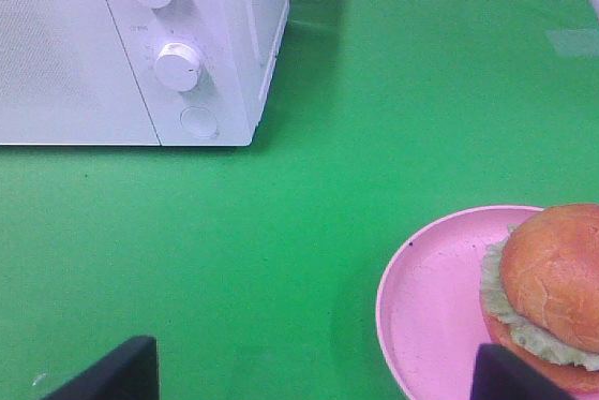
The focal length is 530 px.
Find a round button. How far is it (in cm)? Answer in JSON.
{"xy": [177, 63], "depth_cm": 43.6}
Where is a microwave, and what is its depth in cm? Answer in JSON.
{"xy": [75, 72], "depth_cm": 46.6}
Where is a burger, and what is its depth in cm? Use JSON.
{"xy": [572, 279], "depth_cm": 27.1}
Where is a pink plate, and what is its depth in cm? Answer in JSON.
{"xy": [430, 322], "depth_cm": 38.5}
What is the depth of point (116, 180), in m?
0.544
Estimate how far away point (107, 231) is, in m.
0.500
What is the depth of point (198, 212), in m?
0.500
